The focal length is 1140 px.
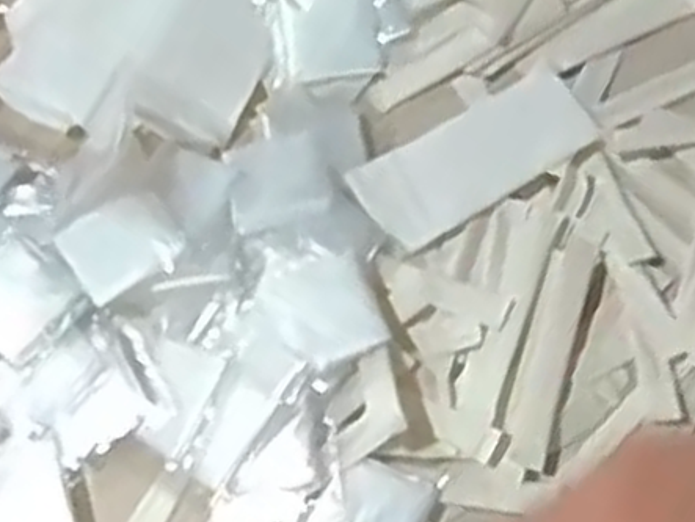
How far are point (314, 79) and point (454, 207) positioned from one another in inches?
3.28

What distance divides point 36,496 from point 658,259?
25.0cm

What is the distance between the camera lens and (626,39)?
18.78 inches

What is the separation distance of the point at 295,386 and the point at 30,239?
0.400ft

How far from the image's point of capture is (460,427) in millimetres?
408

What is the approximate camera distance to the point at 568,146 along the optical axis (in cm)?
45.8

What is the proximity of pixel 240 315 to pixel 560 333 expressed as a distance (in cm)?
12.0

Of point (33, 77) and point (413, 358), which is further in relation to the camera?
point (33, 77)

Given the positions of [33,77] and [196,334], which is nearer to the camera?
[196,334]

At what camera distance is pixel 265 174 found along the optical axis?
0.453 m

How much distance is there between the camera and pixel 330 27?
1.589 feet

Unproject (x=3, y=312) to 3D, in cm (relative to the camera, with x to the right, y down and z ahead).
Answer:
(-13.0, 2.0, 43.6)

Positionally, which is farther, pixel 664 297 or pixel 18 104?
pixel 18 104

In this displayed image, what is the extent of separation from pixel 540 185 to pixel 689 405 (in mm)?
104

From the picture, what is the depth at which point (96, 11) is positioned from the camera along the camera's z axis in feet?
1.607

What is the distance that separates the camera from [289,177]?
0.453m

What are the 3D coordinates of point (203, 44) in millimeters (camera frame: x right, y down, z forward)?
(-60, -91, 485)

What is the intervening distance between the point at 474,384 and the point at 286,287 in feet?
0.261

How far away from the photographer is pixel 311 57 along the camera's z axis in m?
0.481

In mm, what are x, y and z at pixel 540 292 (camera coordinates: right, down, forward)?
(73, 12, 425)

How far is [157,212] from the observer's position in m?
0.445
